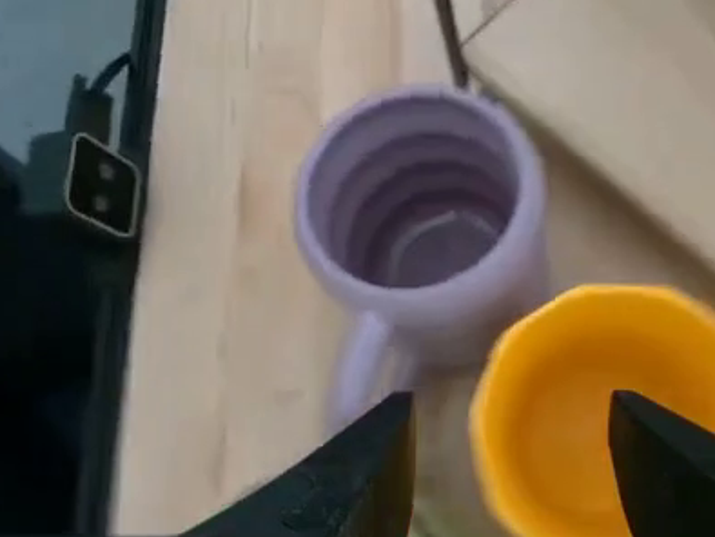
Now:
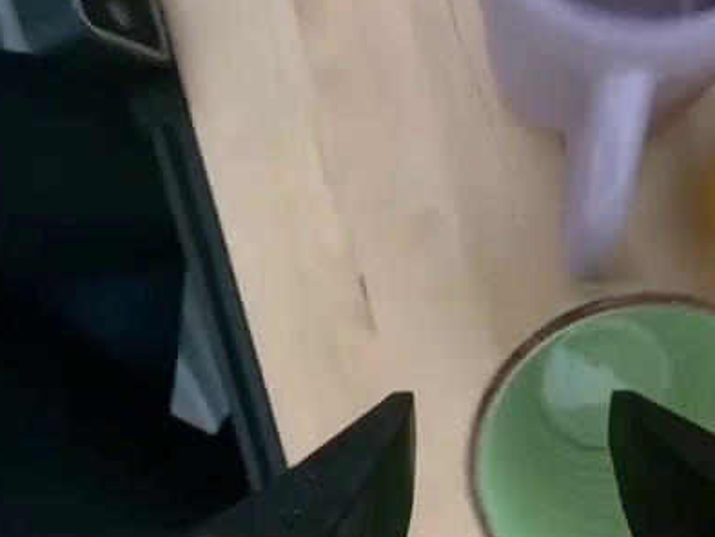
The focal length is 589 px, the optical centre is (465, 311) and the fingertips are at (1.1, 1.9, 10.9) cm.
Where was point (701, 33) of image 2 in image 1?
[432, 294]
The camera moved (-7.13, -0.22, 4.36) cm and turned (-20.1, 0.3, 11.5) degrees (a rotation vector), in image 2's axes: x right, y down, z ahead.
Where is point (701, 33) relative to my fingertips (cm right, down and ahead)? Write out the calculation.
Same point in image 1: (432, 294)
Lens distortion: small
Corrected for the turn = (432, 294) rotated by (20.1, -0.3, -11.5) degrees = (402, 86)
Disparity in x = 402 - 701 = -299 px
Pixels from centre = 402 - 465 = -63 px
Depth = (focal length * move right - pixels from centre * move ahead) / disparity = (589 * (-7.13) - (-63) * 4.36) / (-299) = (-4199.57 - (-274.68)) / (-299) = -3924.89 / (-299) = 13.1 cm
Right of the camera = (x - centre x) * depth / focal length = (701 - 465) * 13.1 / 589 = 5.2 cm
Down from the camera = (y - centre y) * depth / focal length = (33 - 311) * 13.1 / 589 = -6.2 cm
Offset = (right, down, depth) - fingertips = (5.2, -6.2, 13.1) - (1.1, 1.9, 10.9) = (4.1, -8.1, 2.2) cm
Between the fingers? no
